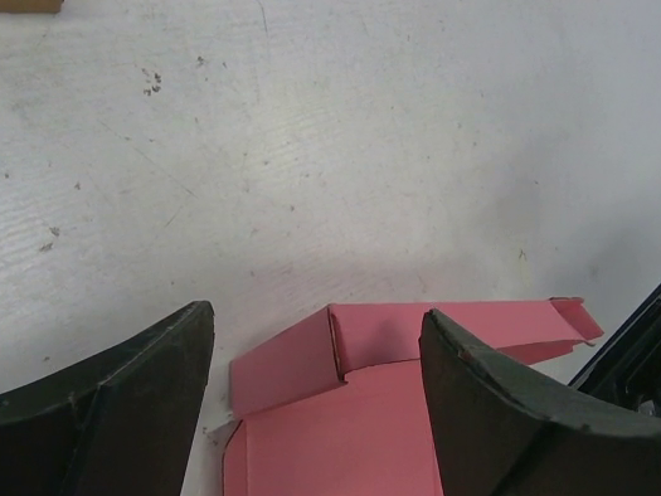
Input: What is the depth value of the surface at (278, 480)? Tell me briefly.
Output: Maybe 219 millimetres.
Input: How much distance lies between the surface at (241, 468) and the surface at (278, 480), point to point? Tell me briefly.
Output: Estimated: 21 millimetres.
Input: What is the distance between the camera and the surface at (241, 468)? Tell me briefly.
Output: I'd say 209 millimetres.
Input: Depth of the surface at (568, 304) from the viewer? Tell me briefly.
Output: It's about 236 millimetres away.
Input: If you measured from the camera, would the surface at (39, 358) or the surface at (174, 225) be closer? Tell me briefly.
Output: Pretty sure it's the surface at (39, 358).
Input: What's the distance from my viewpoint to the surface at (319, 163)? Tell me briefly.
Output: 258 millimetres or so.
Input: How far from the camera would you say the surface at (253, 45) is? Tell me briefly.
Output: Roughly 245 millimetres.
